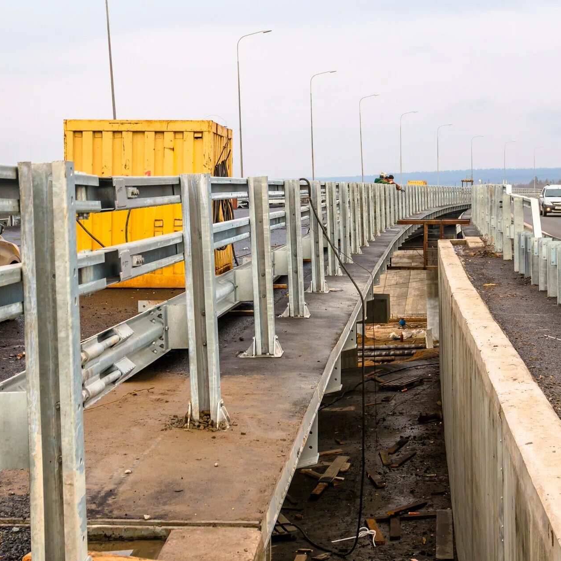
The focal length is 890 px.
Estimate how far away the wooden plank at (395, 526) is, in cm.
1018.0
